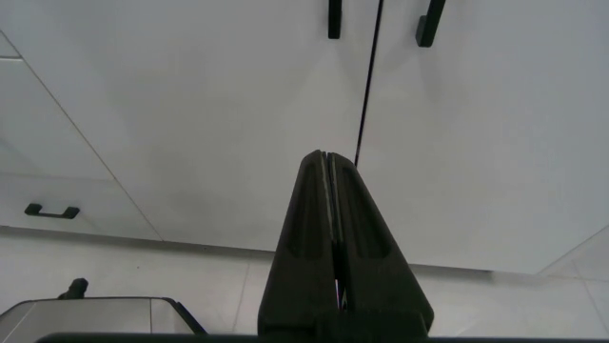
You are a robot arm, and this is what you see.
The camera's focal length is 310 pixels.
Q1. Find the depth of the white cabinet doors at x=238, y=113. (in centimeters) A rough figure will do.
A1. 39 centimeters

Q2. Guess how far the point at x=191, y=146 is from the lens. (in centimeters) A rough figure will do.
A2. 44 centimeters

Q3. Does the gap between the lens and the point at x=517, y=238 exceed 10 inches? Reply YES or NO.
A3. YES

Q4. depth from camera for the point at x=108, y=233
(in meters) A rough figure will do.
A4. 0.70 meters

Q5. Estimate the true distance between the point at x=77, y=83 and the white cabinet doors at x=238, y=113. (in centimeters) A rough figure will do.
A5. 19 centimeters

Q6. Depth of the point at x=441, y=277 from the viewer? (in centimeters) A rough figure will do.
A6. 74 centimeters

